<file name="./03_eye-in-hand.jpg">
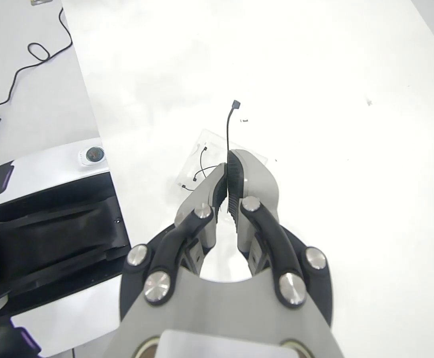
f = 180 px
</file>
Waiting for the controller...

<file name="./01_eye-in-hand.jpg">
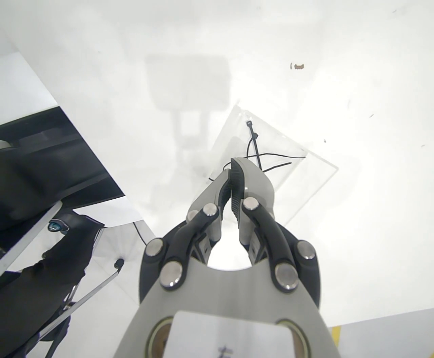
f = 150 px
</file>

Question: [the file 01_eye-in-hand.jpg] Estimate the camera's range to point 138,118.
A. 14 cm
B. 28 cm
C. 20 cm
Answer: A

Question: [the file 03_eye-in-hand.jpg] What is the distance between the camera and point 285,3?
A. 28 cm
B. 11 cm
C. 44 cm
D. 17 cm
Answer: A

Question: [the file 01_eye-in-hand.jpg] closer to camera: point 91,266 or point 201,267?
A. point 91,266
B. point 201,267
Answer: B

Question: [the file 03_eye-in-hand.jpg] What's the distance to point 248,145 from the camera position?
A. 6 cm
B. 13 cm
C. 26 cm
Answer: C

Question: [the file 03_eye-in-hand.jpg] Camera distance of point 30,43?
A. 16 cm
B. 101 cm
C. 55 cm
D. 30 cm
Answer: B

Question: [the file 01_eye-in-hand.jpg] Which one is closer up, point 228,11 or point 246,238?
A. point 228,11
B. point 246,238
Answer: B

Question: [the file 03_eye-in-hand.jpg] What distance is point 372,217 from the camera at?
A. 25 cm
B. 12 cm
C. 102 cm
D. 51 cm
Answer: A

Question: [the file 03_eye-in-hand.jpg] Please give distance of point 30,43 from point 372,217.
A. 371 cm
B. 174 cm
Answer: B

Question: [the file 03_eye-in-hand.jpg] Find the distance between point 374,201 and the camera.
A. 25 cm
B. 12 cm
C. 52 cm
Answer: A

